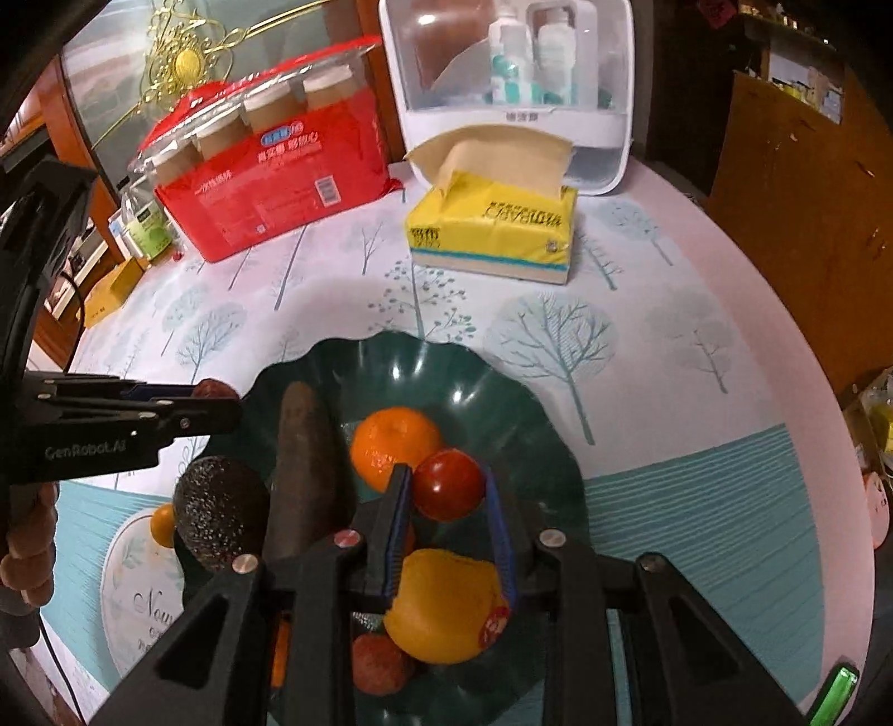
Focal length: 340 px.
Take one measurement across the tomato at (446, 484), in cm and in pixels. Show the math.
True size ≈ 2.5 cm
Endpoints: (429, 457), (466, 516)
Apparent size = √((466 − 429)² + (516 − 457)²) = 70 px
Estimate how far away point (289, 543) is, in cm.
13.7
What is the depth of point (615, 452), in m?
0.178
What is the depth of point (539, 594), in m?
0.063
